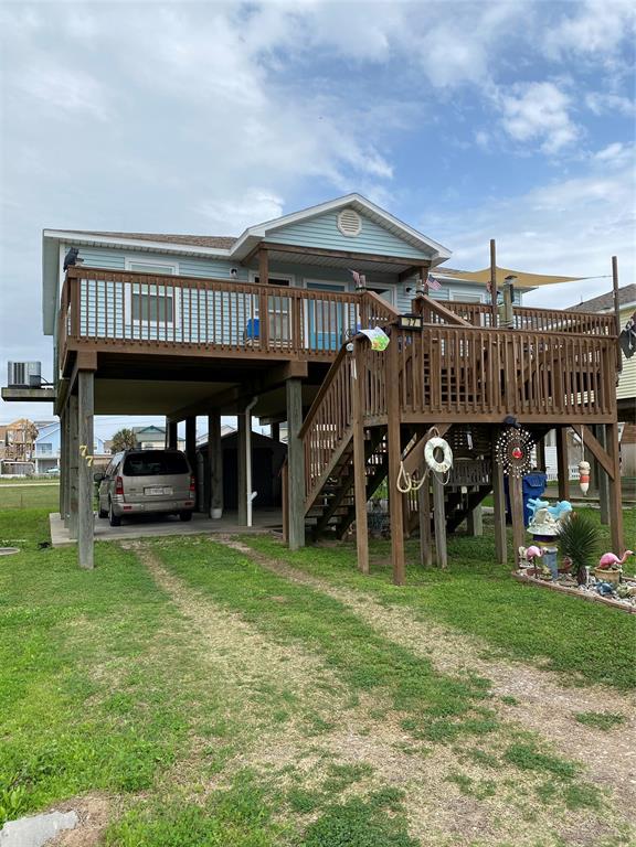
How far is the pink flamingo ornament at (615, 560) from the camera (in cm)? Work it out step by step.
Endpoints: (599, 559), (633, 555)
Real size ~ 36.0 cm
Size in the image = sqrt((633 - 599)**2 + (559 - 555)**2) = 34 px
Focal length ~ 620 px
Distance = focal length * real size / size in the image = 620 * 36.0 / 34 = 656.5 cm
